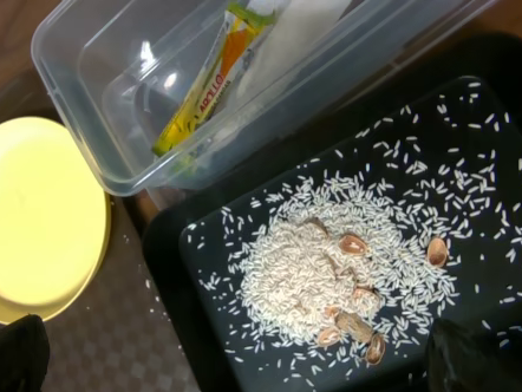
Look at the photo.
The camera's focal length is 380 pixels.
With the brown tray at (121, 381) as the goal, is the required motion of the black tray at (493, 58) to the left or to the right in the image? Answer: Left
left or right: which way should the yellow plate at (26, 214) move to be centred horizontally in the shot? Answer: Right
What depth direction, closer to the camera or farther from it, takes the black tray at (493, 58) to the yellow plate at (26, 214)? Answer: Farther
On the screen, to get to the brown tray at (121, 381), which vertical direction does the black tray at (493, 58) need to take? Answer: Down
